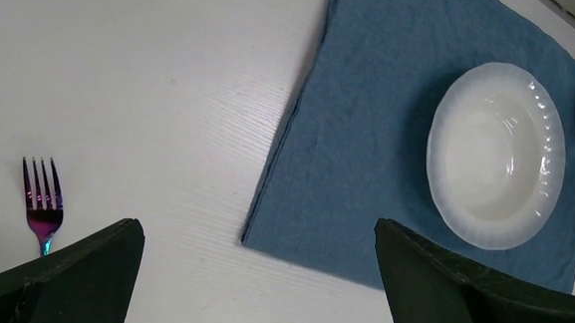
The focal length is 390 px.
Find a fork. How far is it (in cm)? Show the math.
Position in the image: (45, 213)
Edge pixels: (27, 207), (61, 204)
Span in pixels = sqrt((61 - 27)^2 + (207 - 204)^2) = 34 px
True span ≈ 2.6 cm
Distance = focal length * true span / span in pixels = 390 * 2.6 / 34 = 29.8 cm
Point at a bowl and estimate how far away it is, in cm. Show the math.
Position in the image: (496, 138)
Edge pixels: (495, 63), (495, 249)
Span in pixels = 249 - 63 = 186 px
True span ≈ 20.5 cm
Distance = focal length * true span / span in pixels = 390 * 20.5 / 186 = 43.0 cm
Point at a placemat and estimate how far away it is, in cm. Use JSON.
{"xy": [411, 24], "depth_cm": 42.2}
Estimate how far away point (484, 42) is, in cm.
45.9
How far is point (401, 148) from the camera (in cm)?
42.7
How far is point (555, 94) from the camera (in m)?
0.501
